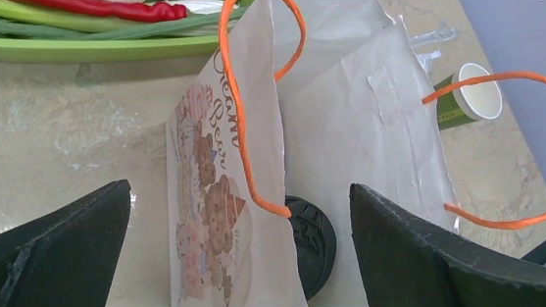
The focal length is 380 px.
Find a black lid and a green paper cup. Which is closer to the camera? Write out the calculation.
Black lid: at (315, 236), depth ≈ 33.3 cm
Green paper cup: at (470, 104), depth ≈ 53.5 cm
Comparison: 33.3 < 53.5
Answer: black lid
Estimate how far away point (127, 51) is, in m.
0.39
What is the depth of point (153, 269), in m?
0.40
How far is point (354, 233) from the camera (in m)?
0.14
